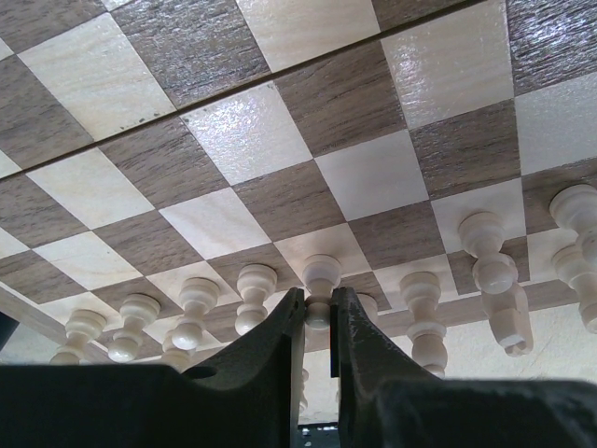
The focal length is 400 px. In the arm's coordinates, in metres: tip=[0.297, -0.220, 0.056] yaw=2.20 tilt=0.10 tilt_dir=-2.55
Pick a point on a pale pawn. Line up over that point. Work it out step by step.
Pale pawn: at (577, 203)
Spot straight below the gripper: (326, 266)
Gap right in the picture ≈ 0.084 m
Gap up in the picture ≈ 0.036 m
Picture right, in the arm's axes = (cos(yaw), sin(yaw)) = (cos(2.20), sin(2.20)) = (-0.589, 0.808)
Picture up, in the arm's axes = (-sin(yaw), cos(yaw)) = (-0.808, -0.589)
Move = gap right · picture right + gap up · picture up = 0.084 · (-0.589, 0.808) + 0.036 · (-0.808, -0.589) = (-0.079, 0.047) m
Target = tip + move = (0.297, -0.220) + (-0.079, 0.047) = (0.218, -0.173) m
Distance to move = √((-0.079)² + 0.047²) = 0.092 m
Lined up before moving (within 0.02 m)? 0.092 ≥ 0.02, so no
